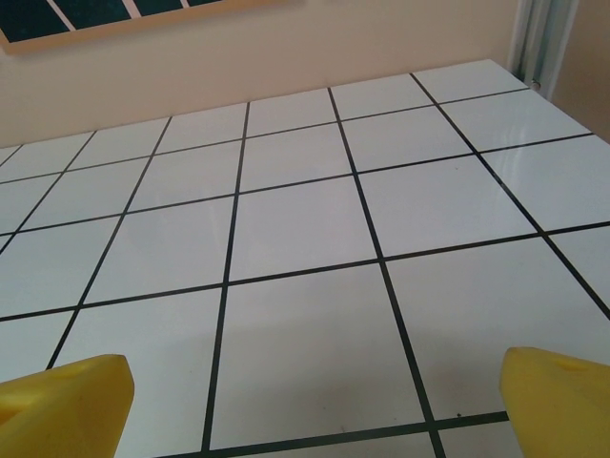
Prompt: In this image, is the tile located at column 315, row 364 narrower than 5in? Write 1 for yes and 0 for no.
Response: 1

